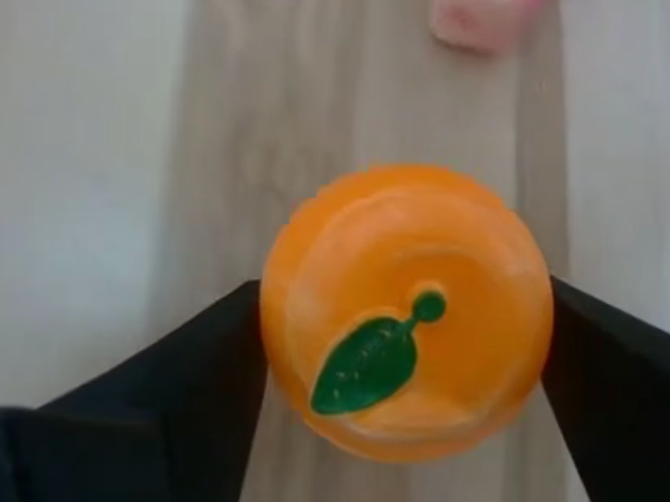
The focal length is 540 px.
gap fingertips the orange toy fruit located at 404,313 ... 2.7 centimeters
